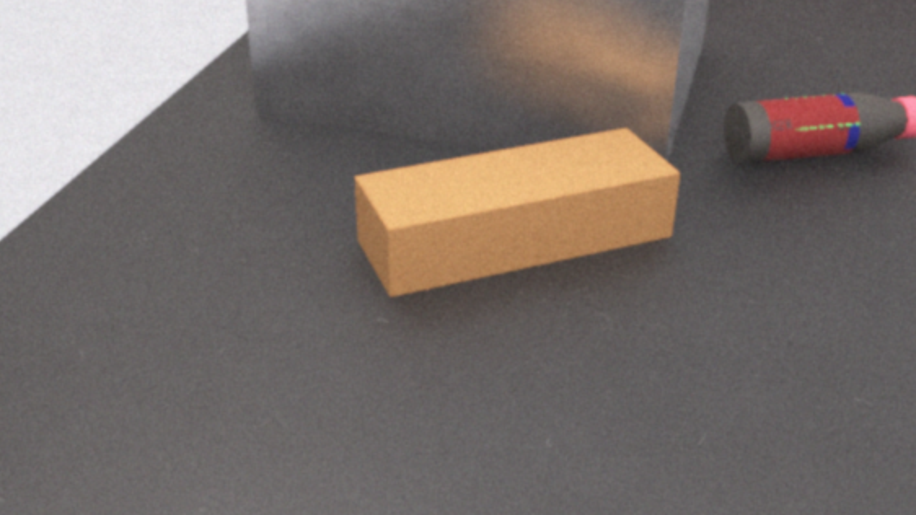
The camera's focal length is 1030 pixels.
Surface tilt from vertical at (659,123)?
approximately 0 deg
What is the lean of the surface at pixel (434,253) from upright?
approximately 0 deg
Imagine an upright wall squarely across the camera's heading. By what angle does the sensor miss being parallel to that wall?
approximately 34 deg
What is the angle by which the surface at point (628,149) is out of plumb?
approximately 90 deg
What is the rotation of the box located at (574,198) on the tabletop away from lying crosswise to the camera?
approximately 21 deg
